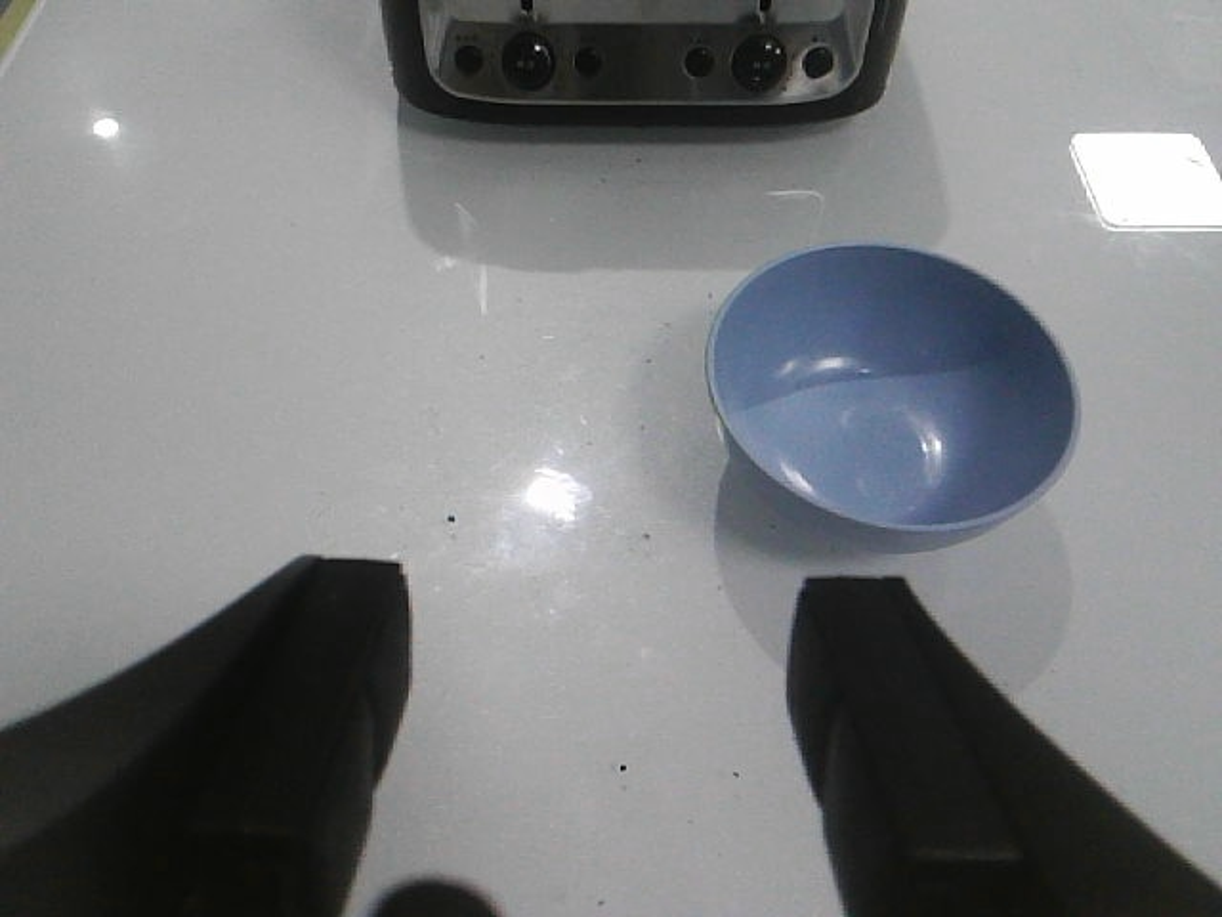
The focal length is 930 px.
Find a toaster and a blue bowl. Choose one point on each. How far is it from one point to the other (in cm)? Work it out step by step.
Toaster: at (537, 62), depth: about 47.2 cm
Blue bowl: at (898, 396), depth: about 40.4 cm
Offset across the image: about 23.3 cm
Depth offset = 47.2 - 40.4 = 6.8 cm
Distance = sqrt(offset across the image^2 + depth offset^2) = sqrt(23.3^2 + 6.8^2) = 24.3 cm
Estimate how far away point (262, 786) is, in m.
0.080
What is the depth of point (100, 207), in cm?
48.0
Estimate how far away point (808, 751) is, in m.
0.104
